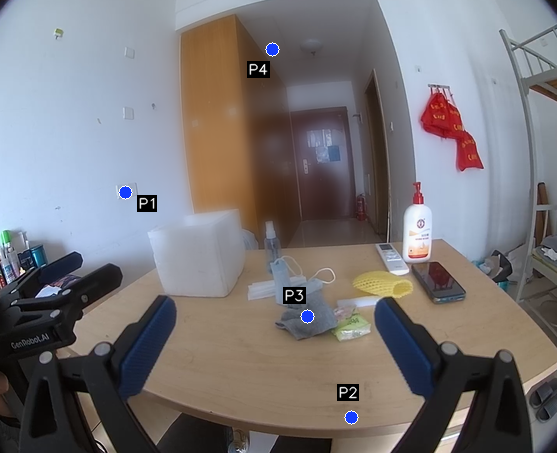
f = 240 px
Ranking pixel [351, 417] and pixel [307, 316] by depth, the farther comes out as pixel [307, 316].
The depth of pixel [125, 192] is 127 centimeters.
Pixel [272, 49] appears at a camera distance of 235 centimeters.
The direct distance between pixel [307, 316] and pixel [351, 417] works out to 18 centimeters.
